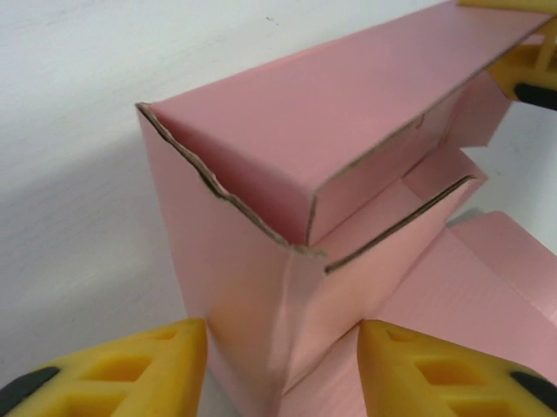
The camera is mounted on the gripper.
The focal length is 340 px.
Prompt: Estimate depth: point 281,20.
Response: Roughly 9.7 in from the viewpoint.

Prompt: Give me the range from the camera to point 348,380.
Response: That's 5.4 in.

Prompt: What's the length of the vector from point 366,19 to point 40,382?
Response: Around 12.5 in.

Prompt: Can you tell how far point 81,220 is from the camera?
Response: Maybe 5.4 in.

